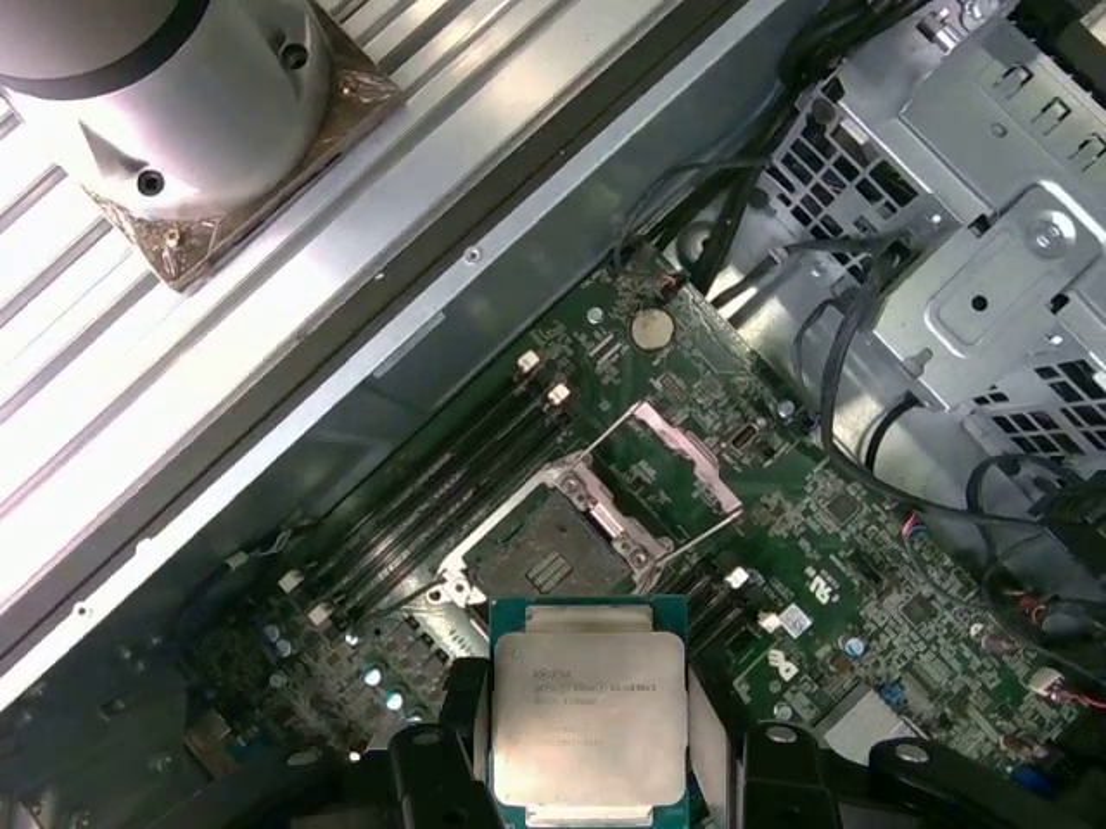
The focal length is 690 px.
> From this vantage point, how far off is the green board, in centimetres?
32.1 cm.
> What's the 3D distance the green board at (x=832, y=518) to the grey metal cage at (x=984, y=292), in centimetres?
12.2 cm.
> The round silver battery width, in centimetres?
2.1 cm.
> How far away does the round silver battery sit from the point where this was shot, in centimetres?
32.4 cm.
